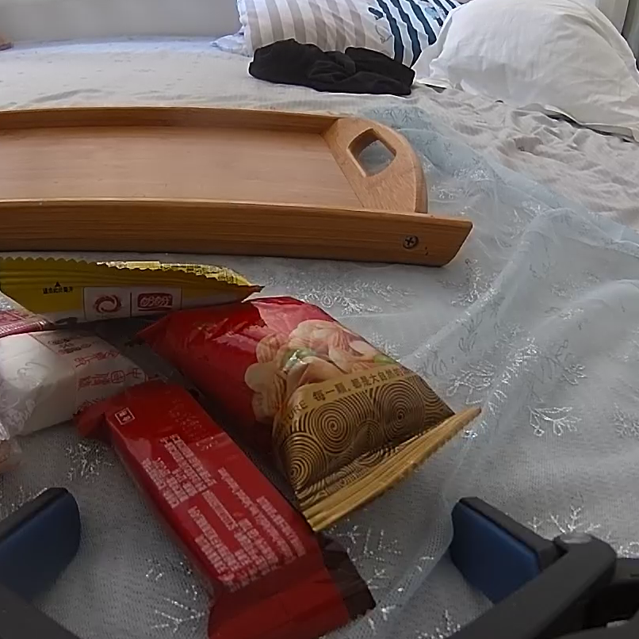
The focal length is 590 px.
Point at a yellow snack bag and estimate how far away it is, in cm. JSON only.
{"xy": [66, 290], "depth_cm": 16.2}
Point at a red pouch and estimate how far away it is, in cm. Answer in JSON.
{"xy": [282, 587], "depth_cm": 11.8}
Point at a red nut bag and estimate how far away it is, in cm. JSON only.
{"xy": [344, 415], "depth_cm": 14.0}
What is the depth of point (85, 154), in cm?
39.0
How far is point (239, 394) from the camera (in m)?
0.152
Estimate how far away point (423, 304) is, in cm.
25.1
